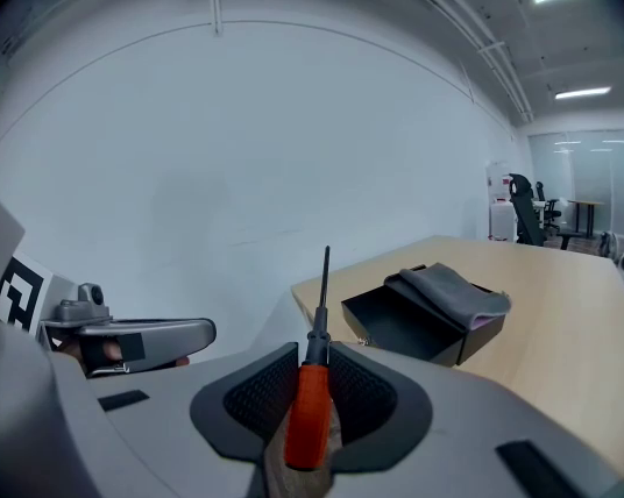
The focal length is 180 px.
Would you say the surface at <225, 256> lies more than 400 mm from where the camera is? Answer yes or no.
Yes.
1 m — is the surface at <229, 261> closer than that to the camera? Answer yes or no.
Yes.
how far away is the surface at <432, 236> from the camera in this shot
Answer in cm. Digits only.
98.5
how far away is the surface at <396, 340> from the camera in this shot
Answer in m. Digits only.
0.299
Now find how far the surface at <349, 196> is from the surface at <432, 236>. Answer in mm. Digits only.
656
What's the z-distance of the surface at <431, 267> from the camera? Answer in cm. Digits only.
39.1
